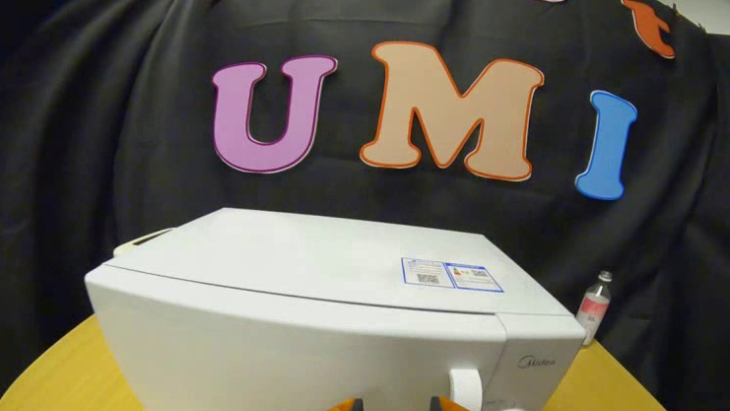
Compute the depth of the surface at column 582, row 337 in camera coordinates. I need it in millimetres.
156 millimetres
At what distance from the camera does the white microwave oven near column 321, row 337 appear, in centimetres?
16.1 centimetres
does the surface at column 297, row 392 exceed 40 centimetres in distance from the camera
no
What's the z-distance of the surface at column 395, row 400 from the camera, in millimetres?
170 millimetres
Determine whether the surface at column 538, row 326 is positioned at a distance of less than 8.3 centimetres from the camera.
no
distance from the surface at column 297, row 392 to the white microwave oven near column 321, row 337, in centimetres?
6.0 centimetres
